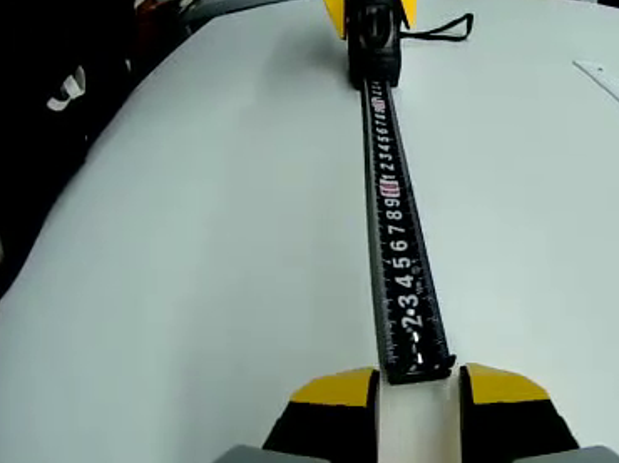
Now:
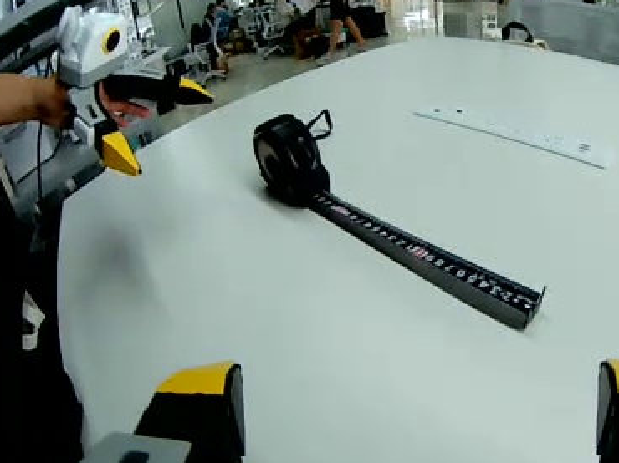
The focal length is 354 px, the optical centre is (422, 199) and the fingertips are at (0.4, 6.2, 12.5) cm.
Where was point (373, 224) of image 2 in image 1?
[388, 134]
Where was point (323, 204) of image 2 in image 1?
[370, 92]
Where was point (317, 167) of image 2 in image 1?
[388, 53]
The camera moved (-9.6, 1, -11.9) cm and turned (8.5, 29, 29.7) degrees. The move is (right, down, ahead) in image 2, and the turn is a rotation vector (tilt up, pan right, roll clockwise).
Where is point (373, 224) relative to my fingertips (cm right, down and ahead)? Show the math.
In image 1: (388, 134)
Lens distortion: small
Without the rotation = (388, 134) rotated by (-8.5, -29, -29.7) degrees = (168, 261)
Disparity in x = 168 - 373 = -205 px
Pixels from centre = 168 - 422 = -254 px
Depth = (focal length * move right - pixels from centre * move ahead) / disparity = (354 * (-9.6) - (-254) * (-11.9)) / (-205) = (-3398.4 - 3022.6) / (-205) = -6421 / (-205) = 31.3 cm
Right of the camera = (x - centre x) * depth / focal length = (373 - 422) * 31.3 / 354 = -4.3 cm
Down from the camera = (y - centre y) * depth / focal length = (224 - 199) * 31.3 / 354 = 2.2 cm
Offset = (right, down, depth) - fingertips = (-4.3, 2.2, 31.3) - (0.4, 6.2, 12.5) = (-4.7, -4.0, 18.8) cm
Between the fingers? no
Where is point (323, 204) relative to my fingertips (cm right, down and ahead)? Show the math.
In image 1: (370, 92)
Lens distortion: small
Without the rotation = (370, 92) rotated by (-8.5, -29, -29.7) degrees = (116, 228)
Disparity in x = 116 - 323 = -207 px
Pixels from centre = 116 - 422 = -306 px
Depth = (focal length * move right - pixels from centre * move ahead) / disparity = (354 * (-9.6) - (-306) * (-11.9)) / (-207) = (-3398.4 - 3641.4) / (-207) = -7039.8 / (-207) = 34.0 cm
Right of the camera ~ -9.7 cm
Down from the camera ~ 0.5 cm
Offset = (right, down, depth) - fingertips = (-9.7, 0.5, 34.0) - (0.4, 6.2, 12.5) = (-10.1, -5.7, 21.5) cm
Between the fingers? no
